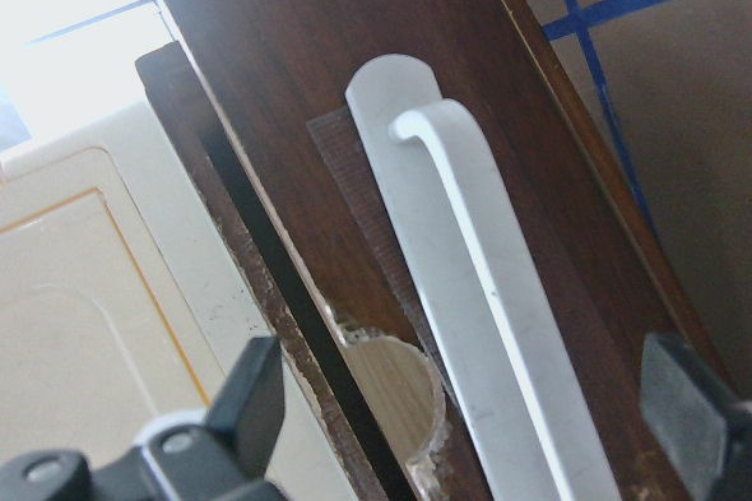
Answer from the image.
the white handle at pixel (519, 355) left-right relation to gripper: right
